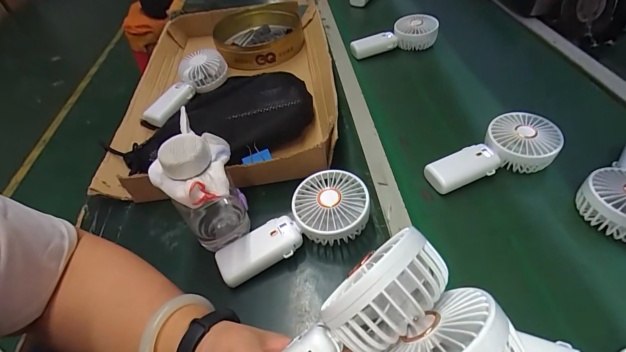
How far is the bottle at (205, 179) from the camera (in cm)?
34.1
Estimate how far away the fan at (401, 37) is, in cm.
70.8
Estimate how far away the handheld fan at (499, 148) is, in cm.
43.9
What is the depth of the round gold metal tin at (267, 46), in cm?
71.5
